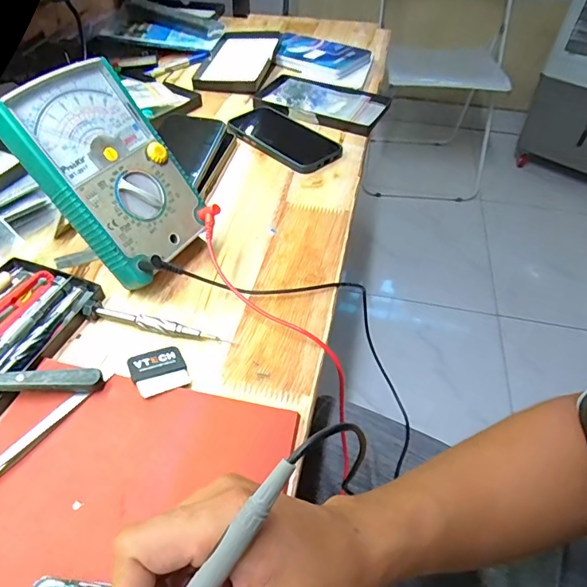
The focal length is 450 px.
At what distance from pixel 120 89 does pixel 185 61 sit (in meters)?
0.45

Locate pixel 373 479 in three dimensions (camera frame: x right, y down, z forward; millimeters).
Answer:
(81, 190, 457)

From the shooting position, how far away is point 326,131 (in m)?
0.61

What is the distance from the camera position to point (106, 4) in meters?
0.97

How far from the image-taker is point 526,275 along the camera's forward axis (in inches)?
68.64

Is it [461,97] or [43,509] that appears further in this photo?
[461,97]

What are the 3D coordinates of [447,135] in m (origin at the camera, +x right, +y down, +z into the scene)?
(0.722, -0.743, 2.170)

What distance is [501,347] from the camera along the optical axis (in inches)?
51.85

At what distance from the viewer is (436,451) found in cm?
48.0

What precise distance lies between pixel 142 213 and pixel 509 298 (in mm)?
1677

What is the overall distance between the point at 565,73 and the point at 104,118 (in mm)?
1840

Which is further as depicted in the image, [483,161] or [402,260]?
[483,161]

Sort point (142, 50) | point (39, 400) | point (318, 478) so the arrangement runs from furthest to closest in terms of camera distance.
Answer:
point (142, 50) > point (318, 478) > point (39, 400)

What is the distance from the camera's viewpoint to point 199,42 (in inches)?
31.88

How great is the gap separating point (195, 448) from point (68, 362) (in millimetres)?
128

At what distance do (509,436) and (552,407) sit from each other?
6.0 cm

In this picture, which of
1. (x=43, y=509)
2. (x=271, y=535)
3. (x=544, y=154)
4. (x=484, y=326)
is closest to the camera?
(x=271, y=535)

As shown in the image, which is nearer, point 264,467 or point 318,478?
point 264,467

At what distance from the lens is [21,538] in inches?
9.60

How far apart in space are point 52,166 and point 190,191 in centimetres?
11.8

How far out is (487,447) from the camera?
301mm

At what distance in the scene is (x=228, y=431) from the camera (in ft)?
0.96

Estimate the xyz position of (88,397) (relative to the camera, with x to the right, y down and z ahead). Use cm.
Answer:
(-14.5, 7.3, 30.7)
